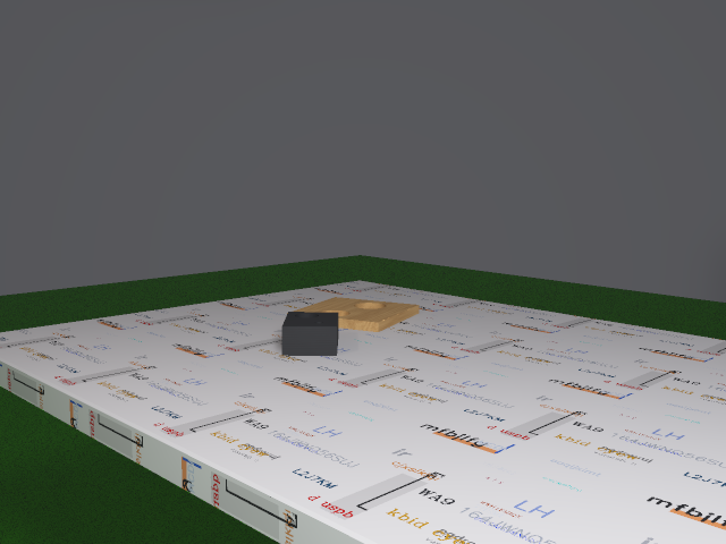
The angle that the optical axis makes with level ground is 8 degrees.
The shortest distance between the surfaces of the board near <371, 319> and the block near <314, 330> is 4.8 cm.
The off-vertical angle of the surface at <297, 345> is 0 degrees.
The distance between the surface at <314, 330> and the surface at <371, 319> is 14.0 cm.
